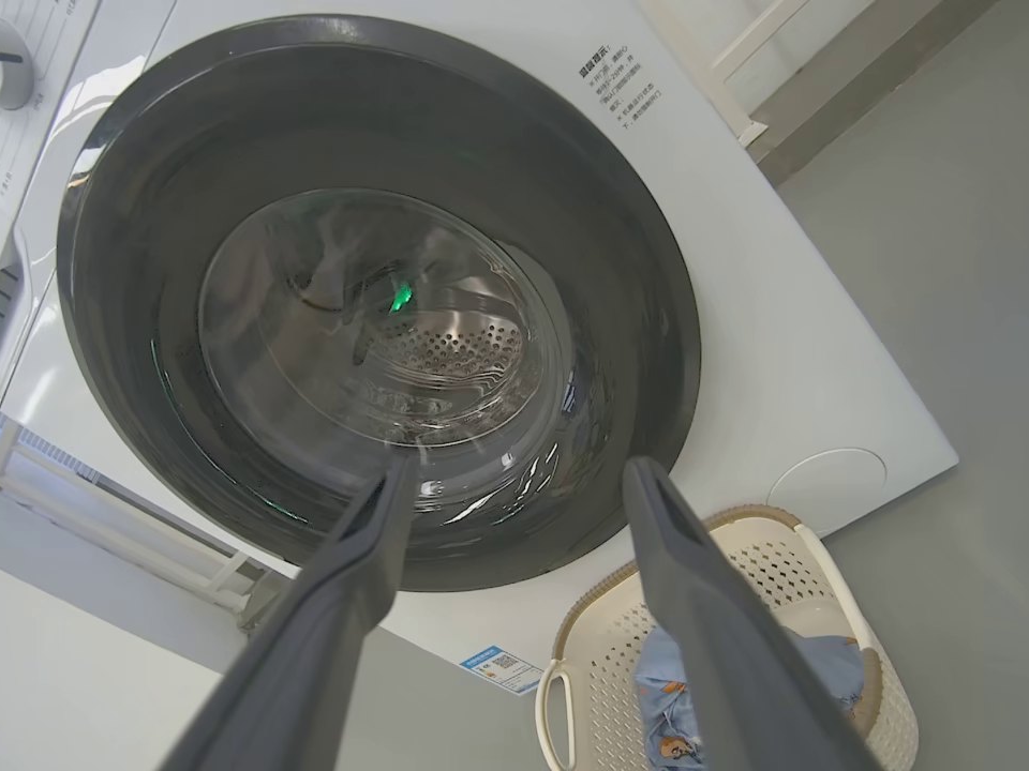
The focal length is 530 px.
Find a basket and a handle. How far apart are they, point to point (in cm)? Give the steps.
Basket: pixel (767, 542), depth ≈ 47.4 cm
Handle: pixel (863, 630), depth ≈ 32.6 cm
Difference across the image ≈ 1.6 cm
Depth difference = 47.4 - 32.6 = 14.8 cm
Distance = sqrt(difference across the image^2 + depth difference^2) = sqrt(1.6^2 + 14.8^2) = 14.9 cm
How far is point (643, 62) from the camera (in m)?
0.30
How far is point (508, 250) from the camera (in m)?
0.34
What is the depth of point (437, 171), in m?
0.31
